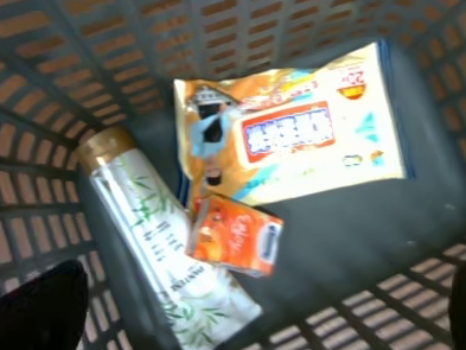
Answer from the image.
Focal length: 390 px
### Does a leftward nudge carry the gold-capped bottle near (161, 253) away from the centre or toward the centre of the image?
Away from the centre.

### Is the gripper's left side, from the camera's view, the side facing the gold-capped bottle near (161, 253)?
Yes.

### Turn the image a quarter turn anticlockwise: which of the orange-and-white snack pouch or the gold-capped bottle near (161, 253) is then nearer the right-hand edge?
The gold-capped bottle.

